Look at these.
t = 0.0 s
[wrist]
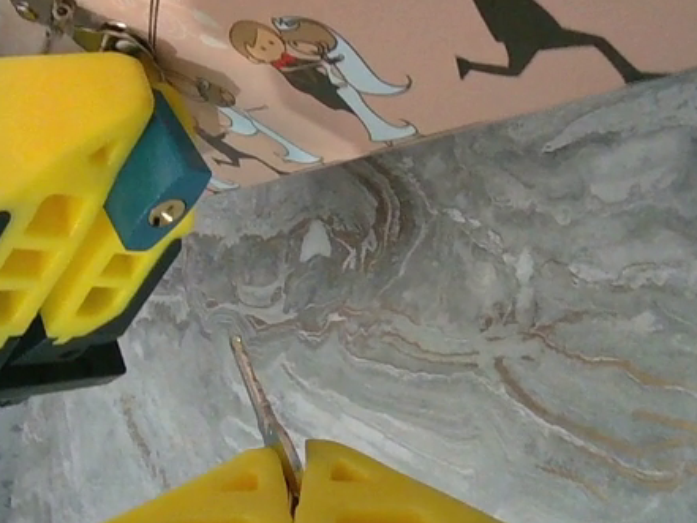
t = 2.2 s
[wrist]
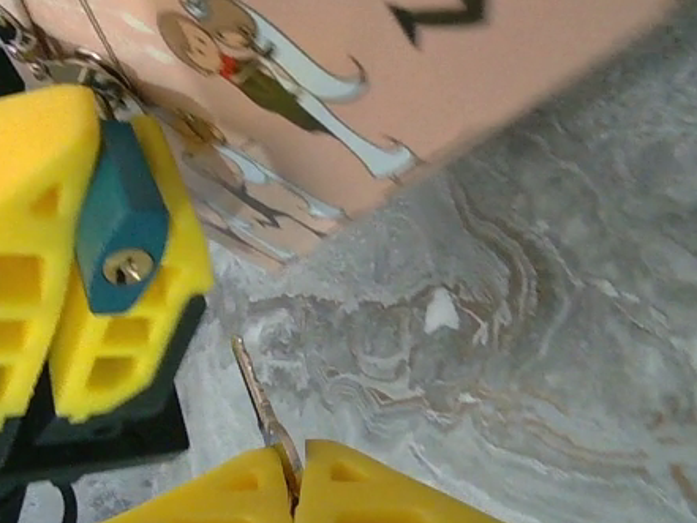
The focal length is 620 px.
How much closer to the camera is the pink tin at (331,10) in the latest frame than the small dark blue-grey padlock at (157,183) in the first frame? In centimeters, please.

5.7 cm

